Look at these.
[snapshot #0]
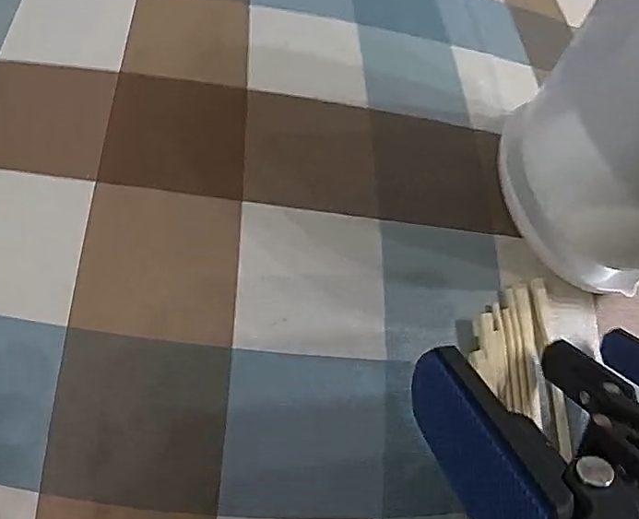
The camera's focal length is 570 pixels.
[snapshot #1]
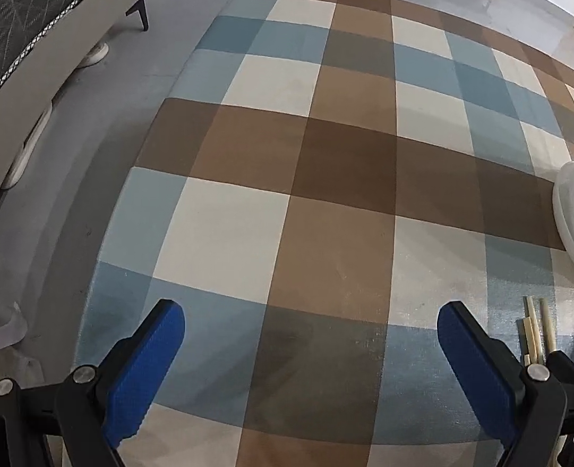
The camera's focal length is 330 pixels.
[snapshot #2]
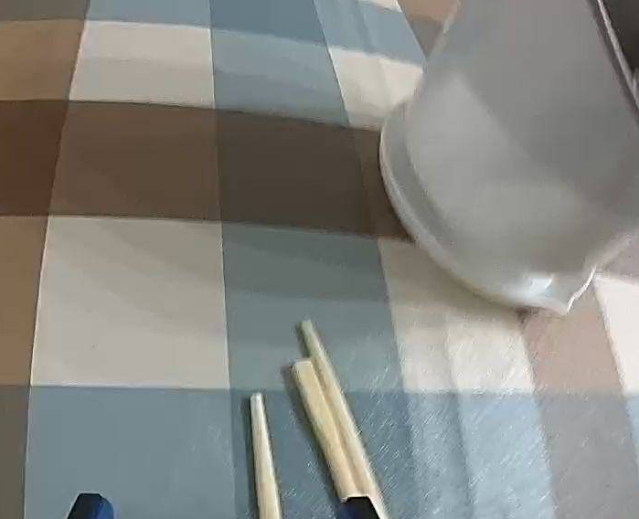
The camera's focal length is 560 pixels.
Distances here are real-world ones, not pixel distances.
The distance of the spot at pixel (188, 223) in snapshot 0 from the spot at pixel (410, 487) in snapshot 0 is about fourteen centimetres.
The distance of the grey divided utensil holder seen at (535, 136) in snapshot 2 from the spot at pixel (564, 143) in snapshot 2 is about one centimetre.
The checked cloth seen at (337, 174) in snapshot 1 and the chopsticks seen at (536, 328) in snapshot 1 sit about sixteen centimetres from each other.
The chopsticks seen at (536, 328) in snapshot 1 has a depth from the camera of fifteen centimetres.
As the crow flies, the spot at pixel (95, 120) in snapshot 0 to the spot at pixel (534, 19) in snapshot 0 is thirty-two centimetres.
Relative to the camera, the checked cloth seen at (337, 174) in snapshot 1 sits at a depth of nineteen centimetres.
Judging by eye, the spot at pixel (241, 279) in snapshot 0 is twenty-two centimetres from the camera.
